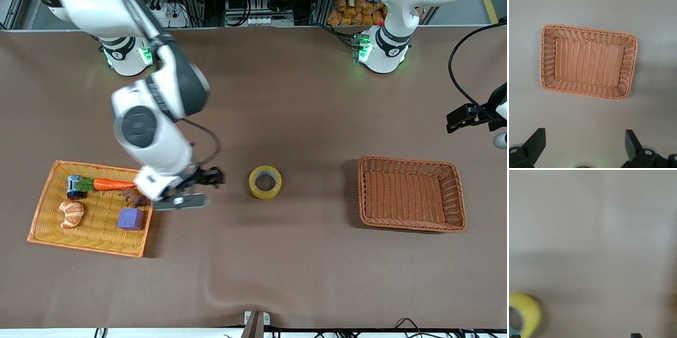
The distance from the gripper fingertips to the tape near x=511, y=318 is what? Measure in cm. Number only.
31.8
